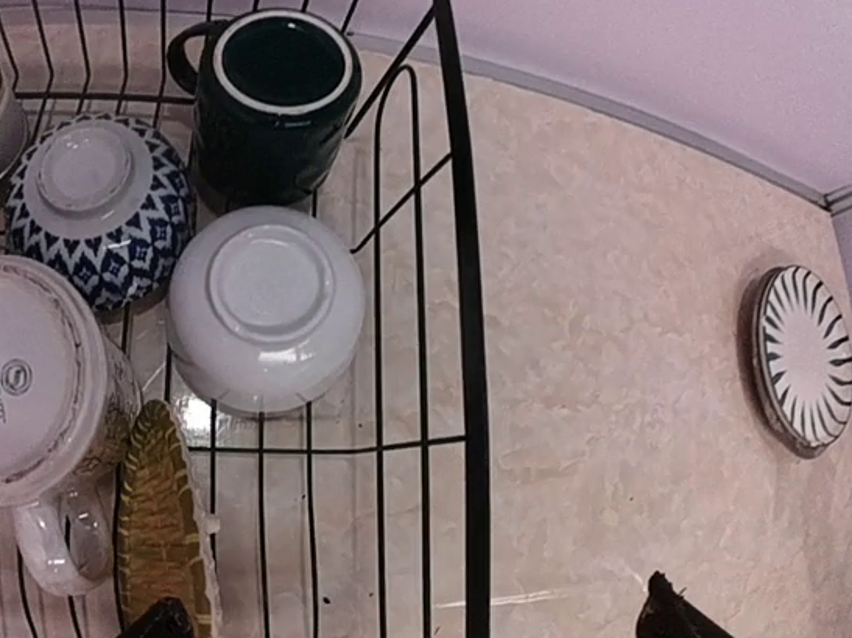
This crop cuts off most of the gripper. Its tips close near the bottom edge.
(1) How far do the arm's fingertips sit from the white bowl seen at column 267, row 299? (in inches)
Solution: around 7.3 inches
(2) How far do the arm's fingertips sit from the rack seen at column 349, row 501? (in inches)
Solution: around 9.1 inches
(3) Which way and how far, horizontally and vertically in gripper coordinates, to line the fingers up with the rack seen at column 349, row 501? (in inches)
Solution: left: 1.4 inches, then down: 5.2 inches
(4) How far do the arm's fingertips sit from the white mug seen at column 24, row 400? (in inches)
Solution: around 5.6 inches
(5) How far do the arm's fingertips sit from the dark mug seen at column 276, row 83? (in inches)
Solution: around 9.3 inches
